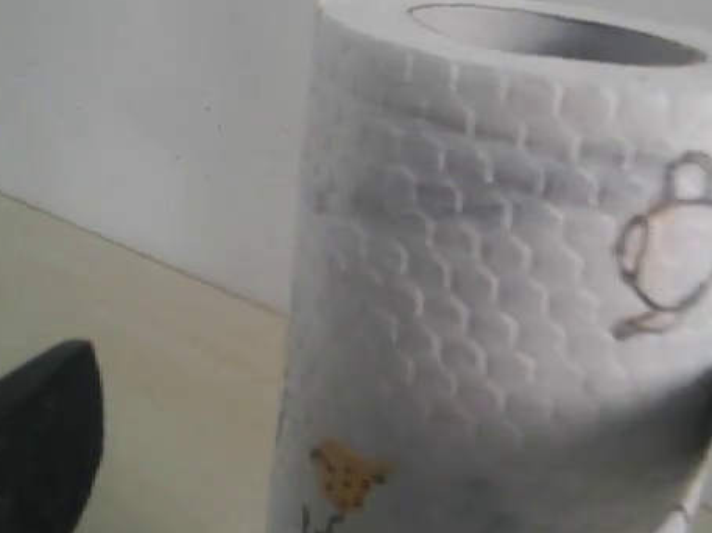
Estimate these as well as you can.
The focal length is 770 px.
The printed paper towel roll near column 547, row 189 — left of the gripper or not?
nope

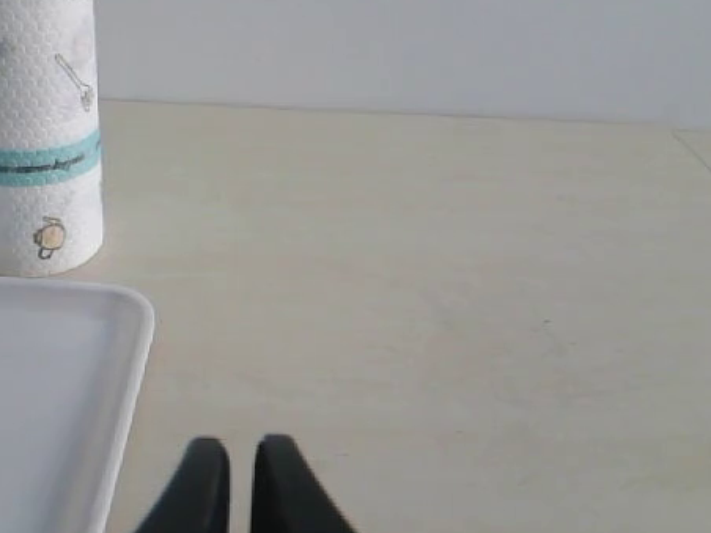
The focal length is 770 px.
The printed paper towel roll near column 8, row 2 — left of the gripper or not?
yep

